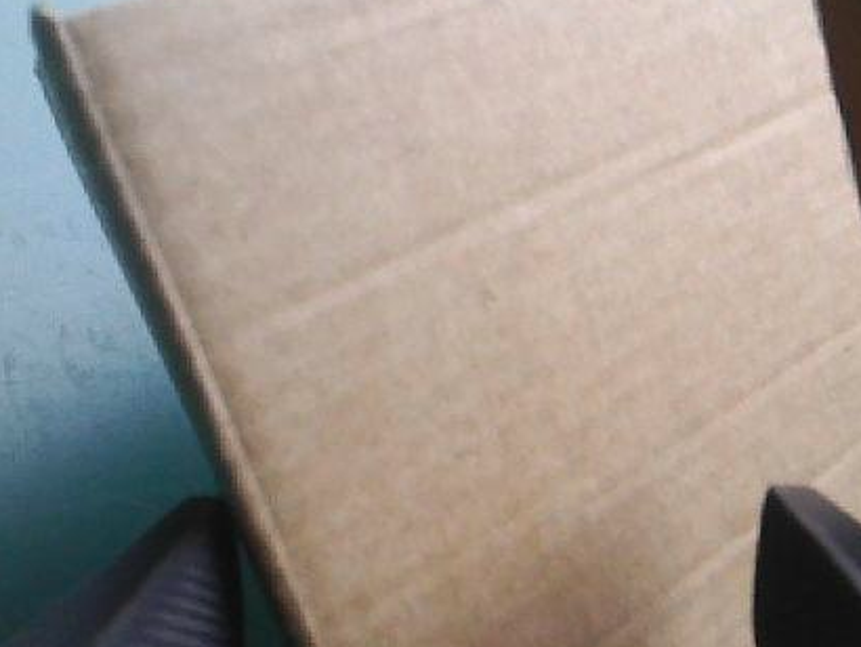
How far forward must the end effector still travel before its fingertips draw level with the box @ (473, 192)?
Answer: The box @ (473, 192) is 1.6 centimeters ahead.
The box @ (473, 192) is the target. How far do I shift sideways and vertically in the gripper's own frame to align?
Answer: Move the gripper 0.3 centimeters to the left and 4.0 centimeters up.
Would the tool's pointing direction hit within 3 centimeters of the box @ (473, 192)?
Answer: No.
